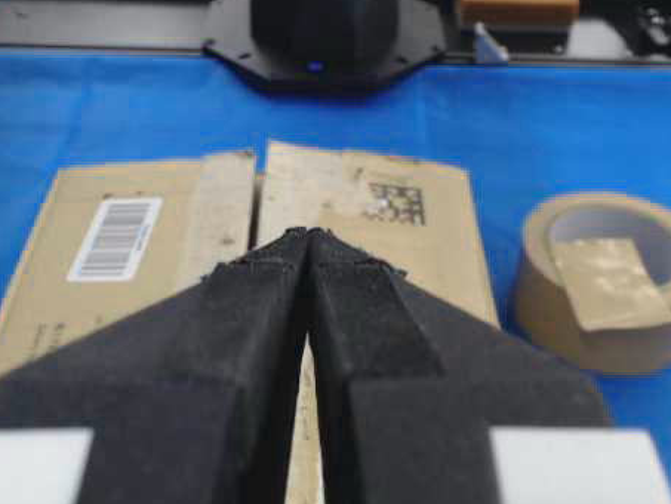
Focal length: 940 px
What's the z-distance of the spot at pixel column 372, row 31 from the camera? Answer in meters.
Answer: 0.770
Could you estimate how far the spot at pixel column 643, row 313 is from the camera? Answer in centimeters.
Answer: 49.3
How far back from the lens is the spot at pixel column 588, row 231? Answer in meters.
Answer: 0.575
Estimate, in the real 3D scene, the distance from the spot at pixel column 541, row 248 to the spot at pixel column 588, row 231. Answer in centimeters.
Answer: 5.6
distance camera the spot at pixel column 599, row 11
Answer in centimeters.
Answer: 94.6
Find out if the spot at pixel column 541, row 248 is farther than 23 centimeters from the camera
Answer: yes
